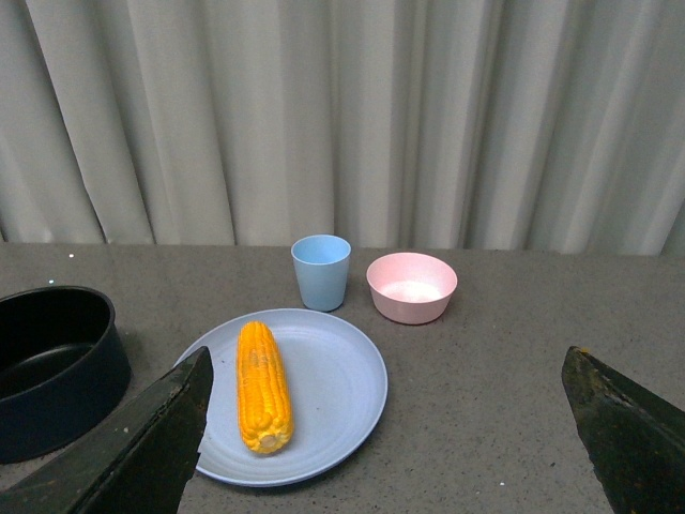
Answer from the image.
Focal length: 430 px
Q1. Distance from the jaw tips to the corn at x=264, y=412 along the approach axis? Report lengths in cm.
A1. That'd be 17.8cm.

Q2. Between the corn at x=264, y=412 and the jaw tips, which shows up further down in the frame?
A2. In the frame, the corn at x=264, y=412 appears further down.

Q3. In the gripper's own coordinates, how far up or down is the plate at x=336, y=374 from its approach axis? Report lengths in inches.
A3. Move the gripper 10.7in down.

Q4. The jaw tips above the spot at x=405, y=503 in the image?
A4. Yes.

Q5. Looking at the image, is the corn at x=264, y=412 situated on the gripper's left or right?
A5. Hmm, left.

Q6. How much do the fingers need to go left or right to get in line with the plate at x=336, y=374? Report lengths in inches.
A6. For the plate at x=336, y=374: 0.6in left.

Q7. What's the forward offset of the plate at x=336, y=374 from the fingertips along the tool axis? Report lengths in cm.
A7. Close to 26.8cm.

